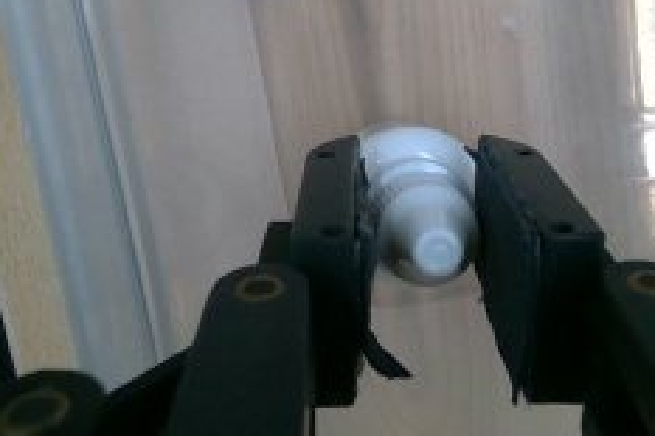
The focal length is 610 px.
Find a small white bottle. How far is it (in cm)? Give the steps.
Location: (420, 164)
Edges: (374, 206), (473, 202)
Apparent size = √((473 − 374)² + (206 − 202)²) = 99 px
Real size ≈ 1.5 cm
Distance from the camera = focal length × real size / apparent size = 610 × 1.5 / 99 = 9.2 cm
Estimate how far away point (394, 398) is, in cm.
17.8
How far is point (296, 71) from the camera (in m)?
0.166
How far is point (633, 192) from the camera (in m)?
0.168
